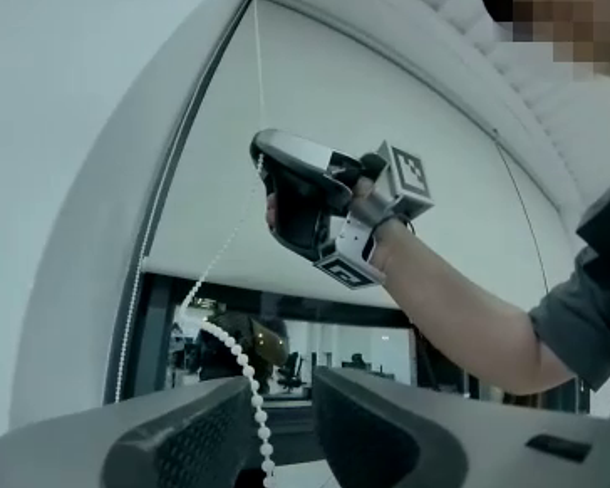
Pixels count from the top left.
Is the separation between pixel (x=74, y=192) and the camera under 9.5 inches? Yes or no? Yes.
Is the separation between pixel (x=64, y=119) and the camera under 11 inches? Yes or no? Yes.
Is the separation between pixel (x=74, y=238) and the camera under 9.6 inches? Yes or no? Yes.
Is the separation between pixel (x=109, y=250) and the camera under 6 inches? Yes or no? No.
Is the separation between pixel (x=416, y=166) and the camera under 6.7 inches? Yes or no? No.
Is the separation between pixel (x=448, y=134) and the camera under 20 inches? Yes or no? No.
